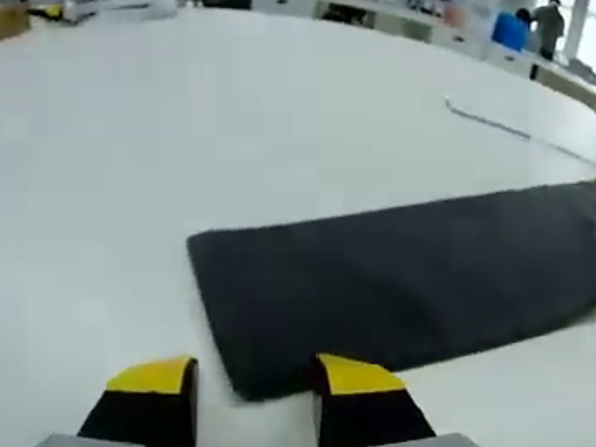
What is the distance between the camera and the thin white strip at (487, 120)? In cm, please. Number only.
41.7
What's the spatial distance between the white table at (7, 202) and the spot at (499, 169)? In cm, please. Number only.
42.3
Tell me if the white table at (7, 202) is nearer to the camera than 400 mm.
Yes.
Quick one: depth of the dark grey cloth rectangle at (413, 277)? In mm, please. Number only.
181
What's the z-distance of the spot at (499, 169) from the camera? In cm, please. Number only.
30.8
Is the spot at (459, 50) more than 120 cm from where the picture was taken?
Yes.
